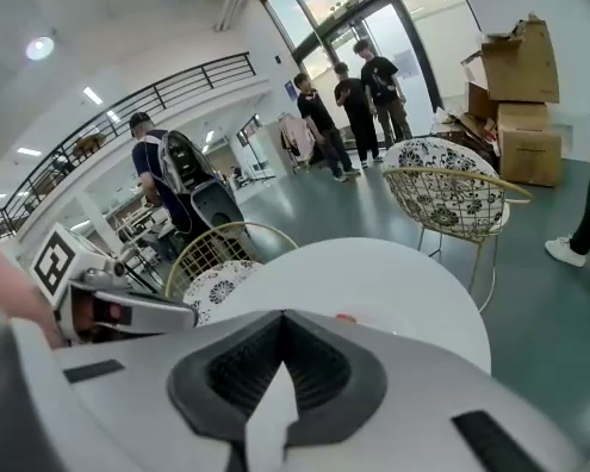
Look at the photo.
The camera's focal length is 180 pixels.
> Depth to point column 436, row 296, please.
224 millimeters
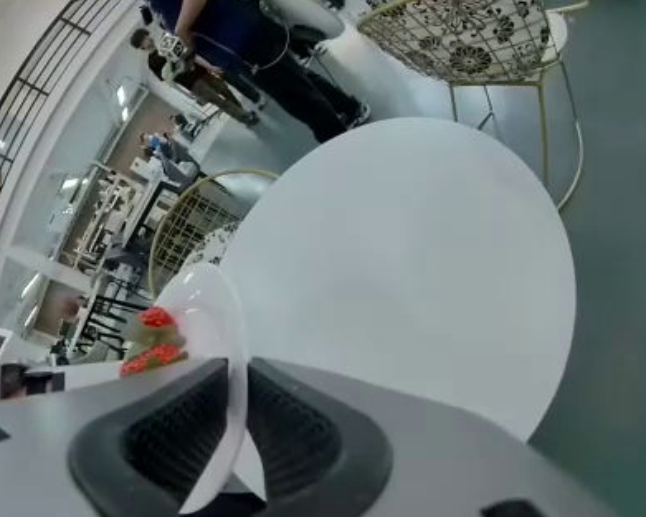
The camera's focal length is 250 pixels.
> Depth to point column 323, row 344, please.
262 millimeters
